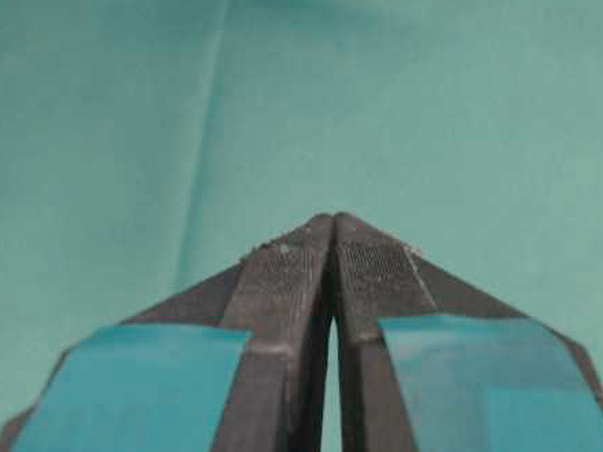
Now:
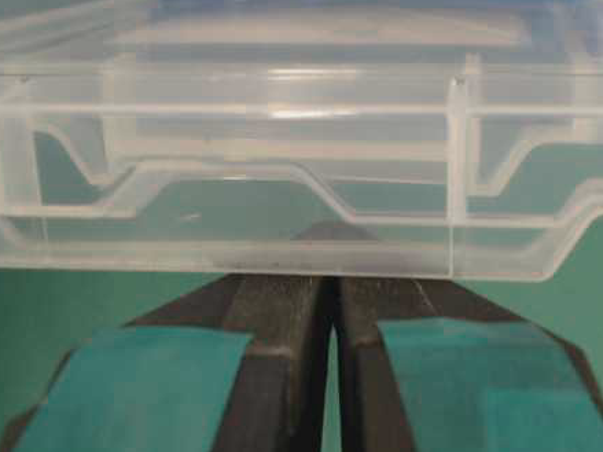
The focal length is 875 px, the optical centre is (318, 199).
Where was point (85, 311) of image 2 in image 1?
out of view
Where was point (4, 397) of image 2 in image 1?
out of view
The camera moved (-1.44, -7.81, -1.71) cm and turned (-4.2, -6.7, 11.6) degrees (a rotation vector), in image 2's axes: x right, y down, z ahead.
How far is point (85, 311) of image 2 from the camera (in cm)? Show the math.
Same point in image 1: out of view, so can't triangulate
Depth by eye: about 36.4 cm
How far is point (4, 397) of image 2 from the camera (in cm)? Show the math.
Same point in image 1: out of view, so can't triangulate
Depth by eye: about 38.0 cm
